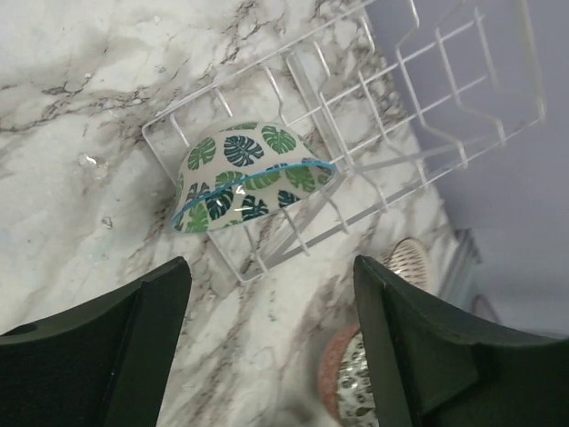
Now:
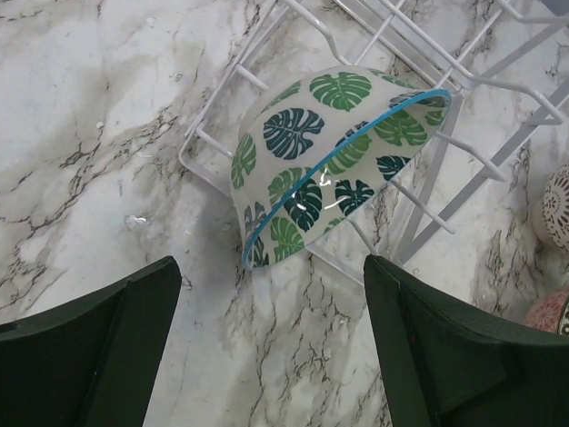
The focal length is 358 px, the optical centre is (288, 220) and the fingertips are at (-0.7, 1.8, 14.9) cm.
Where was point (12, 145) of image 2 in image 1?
[7, 56]
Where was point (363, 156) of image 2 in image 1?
[270, 185]
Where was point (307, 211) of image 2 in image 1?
[219, 206]
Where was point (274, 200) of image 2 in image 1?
[218, 185]
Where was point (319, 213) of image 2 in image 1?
[226, 211]
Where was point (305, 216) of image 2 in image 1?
[216, 209]
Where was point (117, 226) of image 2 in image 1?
[71, 158]
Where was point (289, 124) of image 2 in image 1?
[243, 145]
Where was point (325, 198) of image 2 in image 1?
[235, 203]
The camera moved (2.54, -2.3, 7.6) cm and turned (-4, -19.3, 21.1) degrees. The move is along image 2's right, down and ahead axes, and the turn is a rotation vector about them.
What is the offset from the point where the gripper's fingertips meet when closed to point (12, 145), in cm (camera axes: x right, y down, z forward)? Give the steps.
Same point in image 1: (7, 56)
Lens distortion: small
Corrected for the turn = (7, 56) rotated by (4, 19.3, -21.1) degrees = (125, 135)
Parallax in x = 125 − 12 = 113 px
Pixels from centre = 125 − 288 = -163 px
Depth = (focal length × move right − pixels from centre × move ahead) ÷ parallax = (358 × 2.54 − (-163) × 7.6) ÷ 113 = (909.32 − (-1238.8)) ÷ 113 = 2148.12 ÷ 113 = 19.0 cm
Right of the camera ≈ -14.9 cm
Down from the camera ≈ -4.0 cm
Offset = (right, down, depth) − fingertips = (-14.9, -4.0, 19.0) − (-0.7, 1.8, 14.9) = (-14.2, -5.8, 4.1) cm
Would closing now pinch that exact spot? no
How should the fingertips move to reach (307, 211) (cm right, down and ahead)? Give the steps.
Same point in image 1: (219, 206)
Lens distortion: small
Corrected for the turn = (219, 206) rotated by (4, 19.3, -21.1) degrees = (333, 185)
Parallax in x = 333 − 307 = 26 px
Pixels from centre = 333 − 288 = 45 px
Depth = (focal length × move right − pixels from centre × move ahead) ÷ parallax = (358 × 2.54 − 45 × 7.6) ÷ 26 = (909.32 − 342) ÷ 26 = 567.32 ÷ 26 = 21.8 cm
Right of the camera = (x − centre x) × depth ÷ focal length = (307 − 288) × 21.8 ÷ 358 = 1.2 cm
Down from the camera = (y − centre y) × depth ÷ focal length = (211 − 220) × 21.8 ÷ 358 = -0.5 cm
Offset = (right, down, depth) − fingertips = (1.2, -0.5, 21.8) − (-0.7, 1.8, 14.9) = (1.9, -2.3, 6.9) cm
Would closing now pinch that exact spot? no
